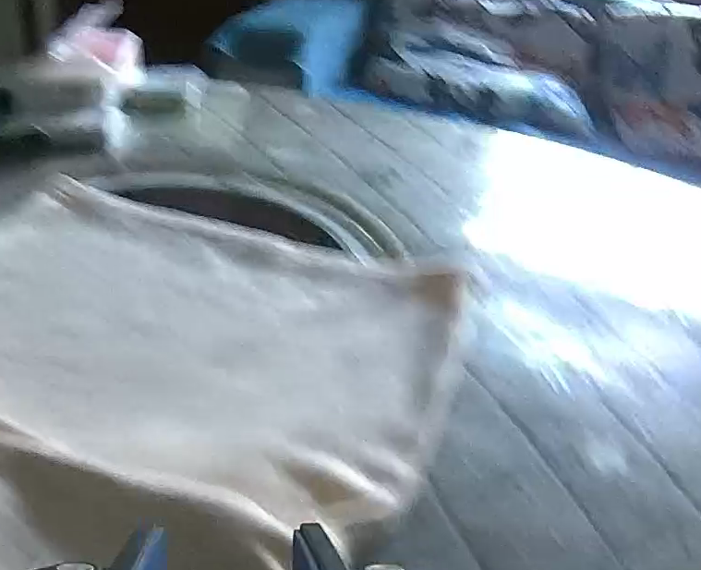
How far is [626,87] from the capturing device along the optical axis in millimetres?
1789

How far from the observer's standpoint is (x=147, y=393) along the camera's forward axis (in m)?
0.287

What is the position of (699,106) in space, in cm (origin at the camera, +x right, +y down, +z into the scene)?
(100.4, -52.3, 172.4)

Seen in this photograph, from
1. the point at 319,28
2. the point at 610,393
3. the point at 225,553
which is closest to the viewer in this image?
the point at 225,553

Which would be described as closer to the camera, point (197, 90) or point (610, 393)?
point (610, 393)

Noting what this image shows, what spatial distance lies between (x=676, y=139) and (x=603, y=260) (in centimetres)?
155.2

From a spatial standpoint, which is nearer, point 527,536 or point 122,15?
point 527,536

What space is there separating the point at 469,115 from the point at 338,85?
33.7 centimetres

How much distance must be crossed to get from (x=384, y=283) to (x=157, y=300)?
123mm

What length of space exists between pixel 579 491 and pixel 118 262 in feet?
0.883

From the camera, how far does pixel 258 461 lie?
25.6 centimetres

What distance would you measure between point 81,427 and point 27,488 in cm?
5.1

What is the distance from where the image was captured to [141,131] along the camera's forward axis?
21.30 inches

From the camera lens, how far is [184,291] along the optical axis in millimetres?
354

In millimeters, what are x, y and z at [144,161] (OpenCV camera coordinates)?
(-152, -96, 495)

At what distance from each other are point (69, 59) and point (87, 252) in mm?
247

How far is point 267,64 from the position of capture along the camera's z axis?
4.630ft

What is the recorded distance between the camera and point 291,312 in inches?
13.71

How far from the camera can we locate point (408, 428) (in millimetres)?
278

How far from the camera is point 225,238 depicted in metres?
0.403

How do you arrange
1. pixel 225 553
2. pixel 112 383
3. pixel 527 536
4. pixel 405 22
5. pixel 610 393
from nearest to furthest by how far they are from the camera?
pixel 225 553 → pixel 527 536 → pixel 112 383 → pixel 610 393 → pixel 405 22

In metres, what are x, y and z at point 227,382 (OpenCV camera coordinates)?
(-0.054, 0.043, 0.298)

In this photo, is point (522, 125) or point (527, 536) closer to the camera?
point (527, 536)
